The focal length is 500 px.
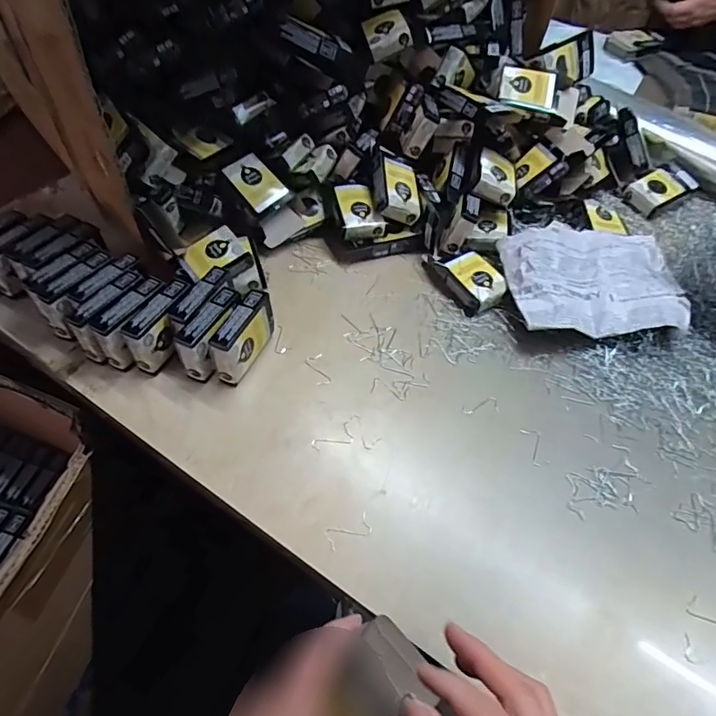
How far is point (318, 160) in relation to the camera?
0.56 m

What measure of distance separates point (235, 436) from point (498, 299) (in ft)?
0.99

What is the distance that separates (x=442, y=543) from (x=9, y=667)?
38.1 cm

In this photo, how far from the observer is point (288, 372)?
471mm

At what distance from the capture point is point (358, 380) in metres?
0.47

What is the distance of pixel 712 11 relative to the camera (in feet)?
3.18

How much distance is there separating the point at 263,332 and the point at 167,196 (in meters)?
0.20

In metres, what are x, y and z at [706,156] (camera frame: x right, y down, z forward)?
(0.461, -0.266, 0.660)

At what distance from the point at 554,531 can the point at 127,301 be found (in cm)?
40.6

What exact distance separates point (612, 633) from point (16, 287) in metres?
0.60

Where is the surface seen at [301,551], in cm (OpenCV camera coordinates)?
(-4.2, 14.4, 37.2)

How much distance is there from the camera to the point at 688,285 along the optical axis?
52.5 cm

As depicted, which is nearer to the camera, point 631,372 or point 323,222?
point 631,372

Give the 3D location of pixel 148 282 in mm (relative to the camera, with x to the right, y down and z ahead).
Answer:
(-192, -70, 458)

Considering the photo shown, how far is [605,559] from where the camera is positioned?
37.9 centimetres

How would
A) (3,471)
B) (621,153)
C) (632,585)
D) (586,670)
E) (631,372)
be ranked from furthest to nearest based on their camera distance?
1. (621,153)
2. (3,471)
3. (631,372)
4. (632,585)
5. (586,670)

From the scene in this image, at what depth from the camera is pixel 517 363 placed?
495mm

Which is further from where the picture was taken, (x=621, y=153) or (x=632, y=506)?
(x=621, y=153)

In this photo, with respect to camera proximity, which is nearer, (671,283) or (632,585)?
(632,585)

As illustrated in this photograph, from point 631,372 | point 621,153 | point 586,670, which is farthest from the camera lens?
point 621,153

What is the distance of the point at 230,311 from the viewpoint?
1.439 feet

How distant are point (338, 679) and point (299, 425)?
20.2cm

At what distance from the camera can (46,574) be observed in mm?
440
